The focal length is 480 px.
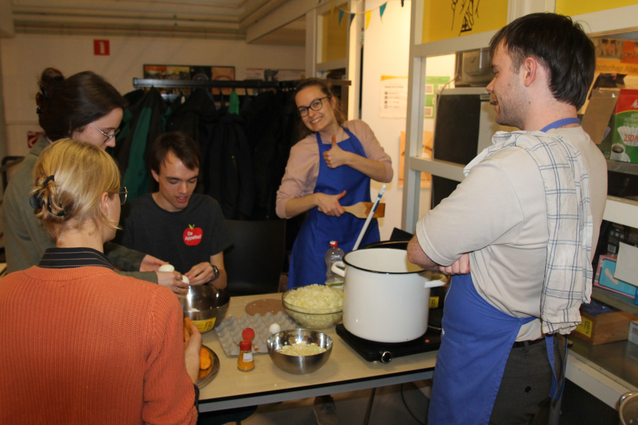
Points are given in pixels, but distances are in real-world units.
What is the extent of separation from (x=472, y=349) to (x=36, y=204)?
42.6 inches

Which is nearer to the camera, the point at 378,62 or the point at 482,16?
the point at 482,16

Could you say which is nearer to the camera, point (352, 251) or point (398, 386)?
point (352, 251)

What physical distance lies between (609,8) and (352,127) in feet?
4.56

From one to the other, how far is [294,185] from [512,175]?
62.7 inches

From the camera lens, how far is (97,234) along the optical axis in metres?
1.06

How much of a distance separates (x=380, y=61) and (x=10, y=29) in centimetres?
475

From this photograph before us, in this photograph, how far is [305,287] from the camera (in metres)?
1.93

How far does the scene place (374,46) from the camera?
131 inches

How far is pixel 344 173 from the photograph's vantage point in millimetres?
2517

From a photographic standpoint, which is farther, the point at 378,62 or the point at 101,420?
the point at 378,62

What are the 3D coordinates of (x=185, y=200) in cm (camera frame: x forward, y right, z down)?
(231, -64, -6)

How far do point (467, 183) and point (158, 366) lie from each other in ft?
2.51

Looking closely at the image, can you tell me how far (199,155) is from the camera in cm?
234

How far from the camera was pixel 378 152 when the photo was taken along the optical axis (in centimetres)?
263

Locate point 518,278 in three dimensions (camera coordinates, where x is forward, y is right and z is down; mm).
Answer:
(1135, 464, 153)

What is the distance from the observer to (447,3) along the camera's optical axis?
222cm

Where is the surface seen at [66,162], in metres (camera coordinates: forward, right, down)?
(1.01, -0.53, -0.11)

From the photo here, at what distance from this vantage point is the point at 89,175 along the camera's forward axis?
3.36 ft

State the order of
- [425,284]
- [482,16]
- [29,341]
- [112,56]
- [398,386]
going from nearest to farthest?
1. [29,341]
2. [425,284]
3. [482,16]
4. [398,386]
5. [112,56]

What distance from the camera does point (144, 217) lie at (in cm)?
232

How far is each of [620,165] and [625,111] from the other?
0.16m

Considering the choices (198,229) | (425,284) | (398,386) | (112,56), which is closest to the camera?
(425,284)
